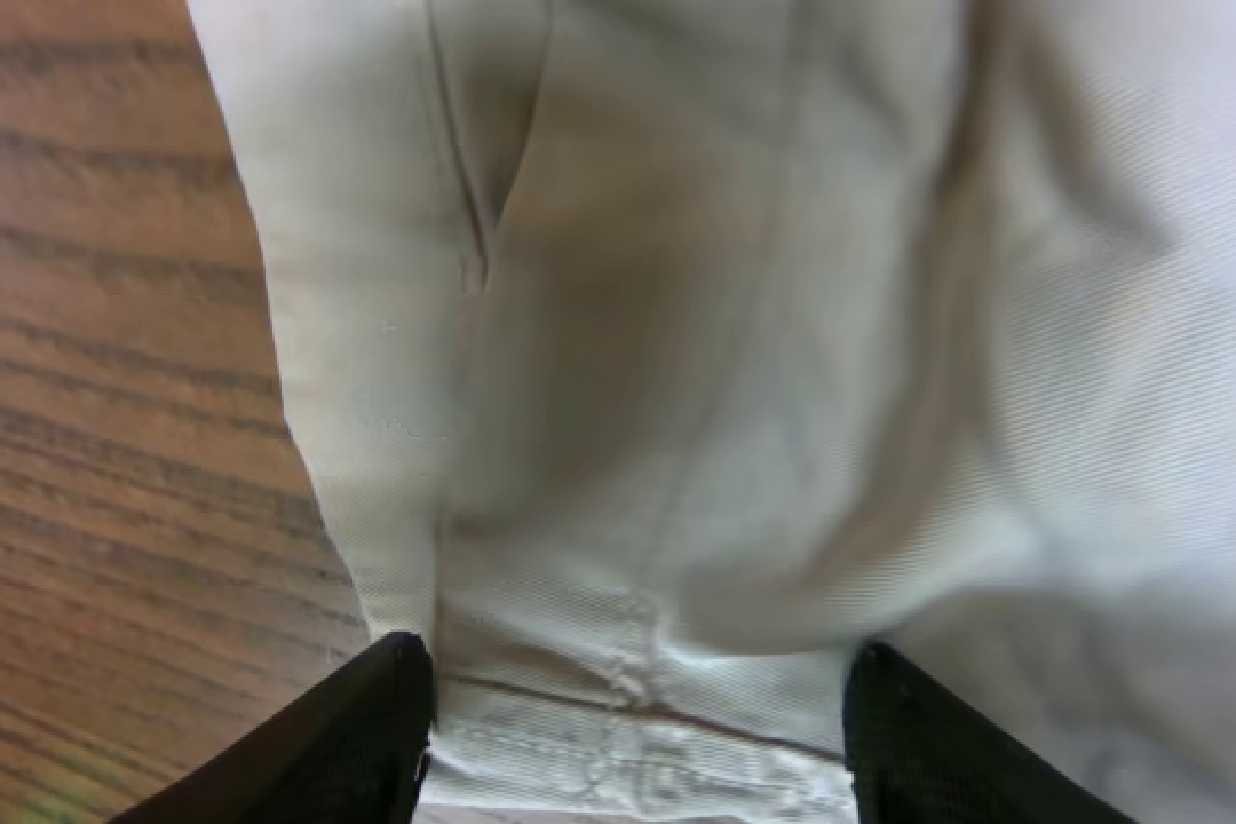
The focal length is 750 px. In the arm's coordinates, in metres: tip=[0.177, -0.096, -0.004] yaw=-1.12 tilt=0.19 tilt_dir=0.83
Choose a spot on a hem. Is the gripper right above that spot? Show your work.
Hem: at (642, 733)
Spot straight below the gripper: (638, 666)
Gap right in the picture ≈ 0.000 m
Gap up in the picture ≈ -0.011 m
Picture right, in the arm's axes = (cos(yaw), sin(yaw)) = (cos(-1.12), sin(-1.12)) = (0.436, -0.900)
Picture up, in the arm's axes = (-sin(yaw), cos(yaw)) = (0.900, 0.436)
Move = gap right × picture right + gap up × picture up = 0.000 × (0.436, -0.900) + (-0.011) × (0.900, 0.436) = (-0.010, -0.005) m
Target = tip + move = (0.177, -0.096) + (-0.010, -0.005) = (0.167, -0.101) m
Length of the move = √((-0.010)² + (-0.005)²) = 0.011 m
Lined up (within 0.02 m)? 0.011 < 0.02, so yes
